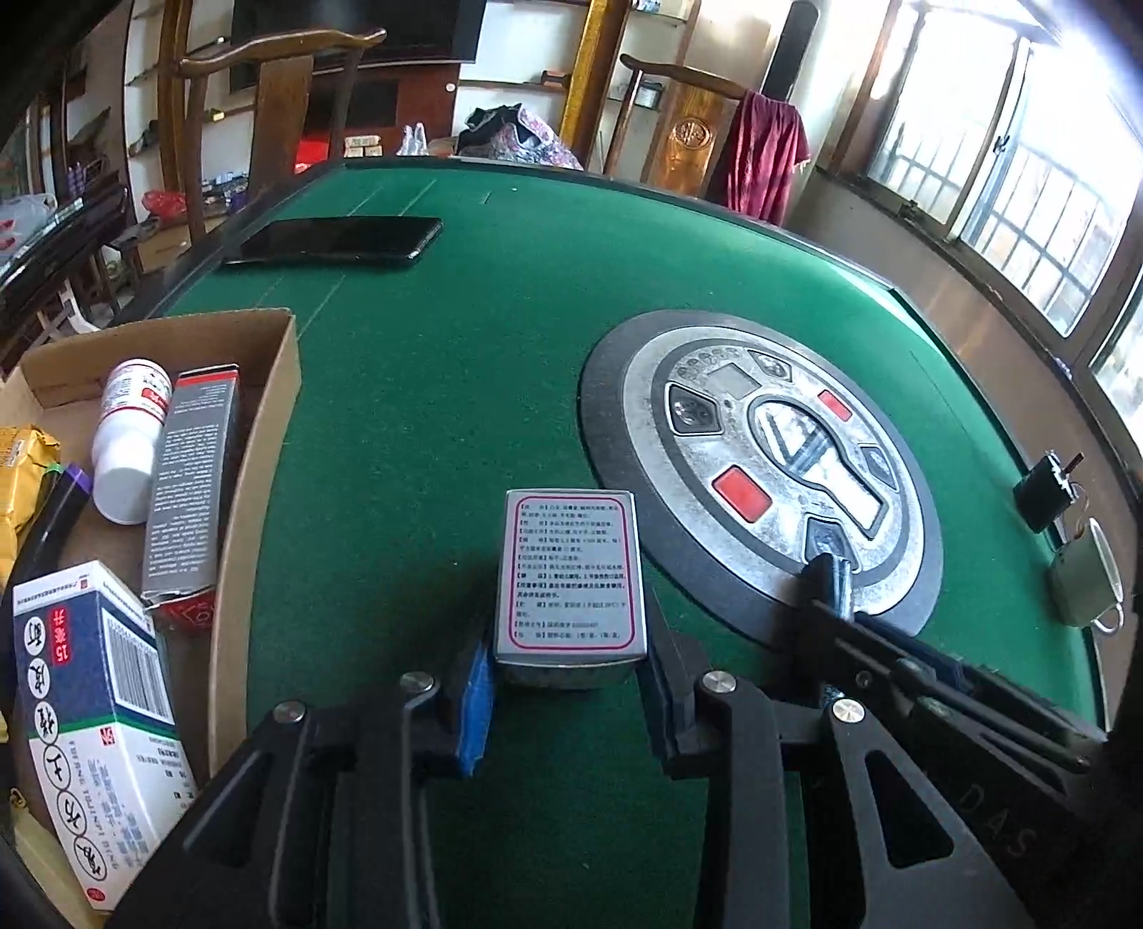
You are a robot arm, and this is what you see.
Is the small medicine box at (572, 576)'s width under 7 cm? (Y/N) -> Y
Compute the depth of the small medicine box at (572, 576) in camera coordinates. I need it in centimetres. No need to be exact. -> 10
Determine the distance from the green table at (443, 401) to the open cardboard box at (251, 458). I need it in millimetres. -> 85
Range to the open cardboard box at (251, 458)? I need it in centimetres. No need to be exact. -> 10
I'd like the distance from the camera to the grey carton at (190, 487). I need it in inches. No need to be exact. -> 4
